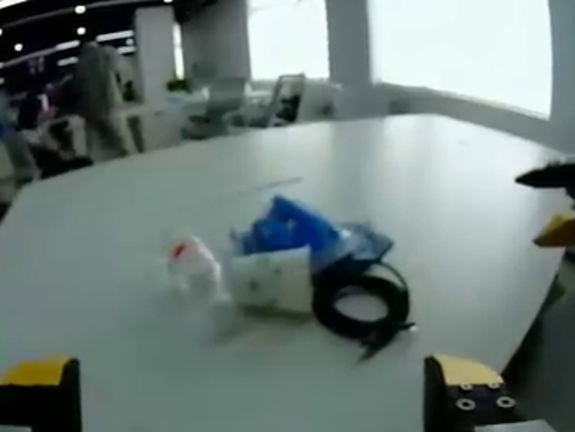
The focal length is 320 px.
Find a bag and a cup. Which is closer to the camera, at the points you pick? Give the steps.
Bag: at (299, 235), depth ~ 41.0 cm
Cup: at (274, 280), depth ~ 31.6 cm
Comparison: 31.6 < 41.0
Closer: cup
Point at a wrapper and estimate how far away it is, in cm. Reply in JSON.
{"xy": [193, 266], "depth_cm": 34.7}
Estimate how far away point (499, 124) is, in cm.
171.3
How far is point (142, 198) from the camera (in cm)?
70.2
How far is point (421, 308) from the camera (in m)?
0.315
